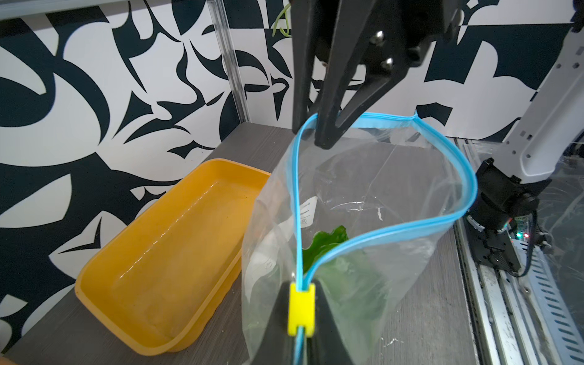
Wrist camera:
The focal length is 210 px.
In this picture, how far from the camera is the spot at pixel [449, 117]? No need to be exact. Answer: Depth: 61 cm.
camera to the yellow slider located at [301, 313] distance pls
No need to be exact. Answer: About 7 cm.
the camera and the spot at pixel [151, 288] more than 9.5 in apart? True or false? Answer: True
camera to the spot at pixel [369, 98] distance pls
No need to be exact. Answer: The depth is 14 cm.
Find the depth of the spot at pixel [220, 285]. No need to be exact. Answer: Approximately 34 cm.
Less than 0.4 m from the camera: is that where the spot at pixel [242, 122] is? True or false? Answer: False
